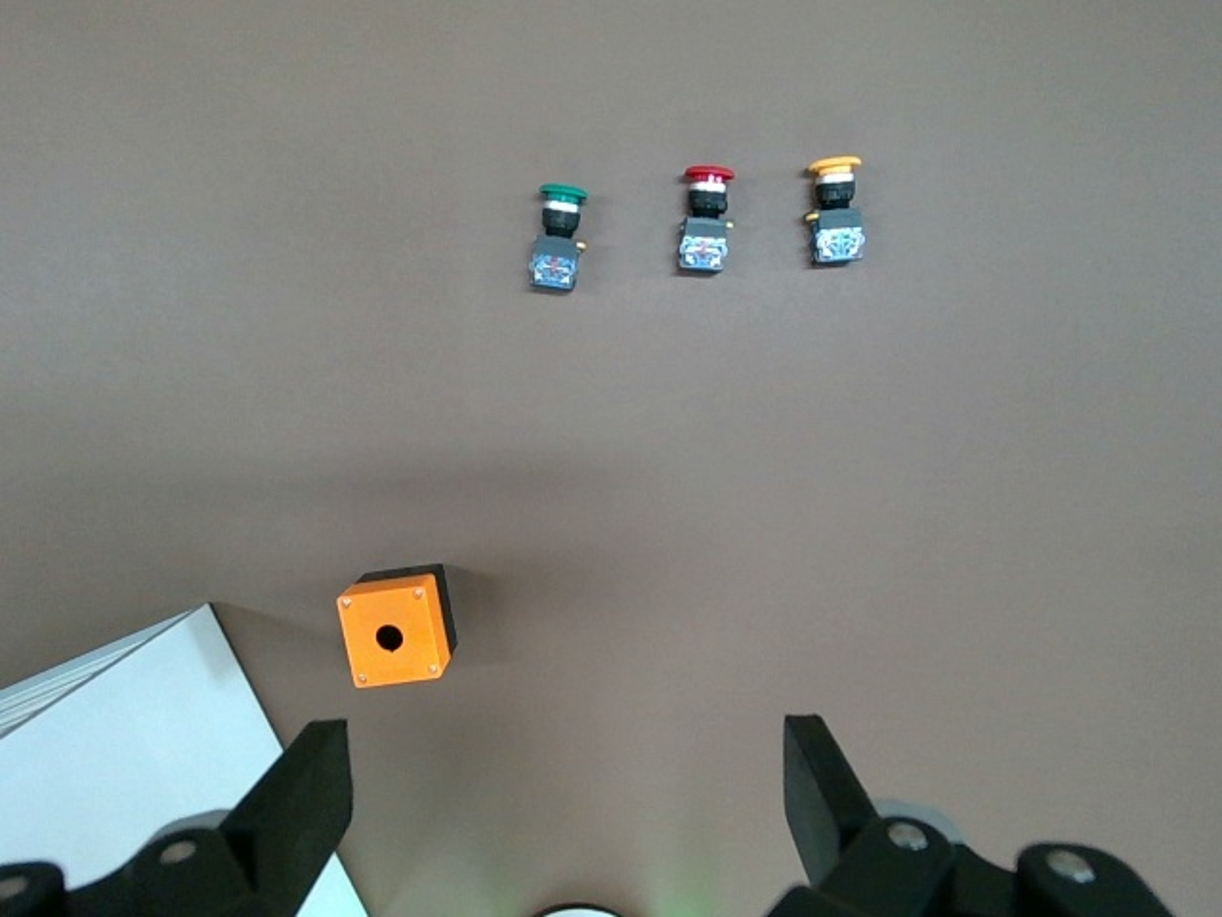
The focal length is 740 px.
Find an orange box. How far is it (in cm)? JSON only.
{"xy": [396, 619], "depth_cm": 58.1}
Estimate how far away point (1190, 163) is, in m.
0.577
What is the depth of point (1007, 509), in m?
0.625
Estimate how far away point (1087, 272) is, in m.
0.591
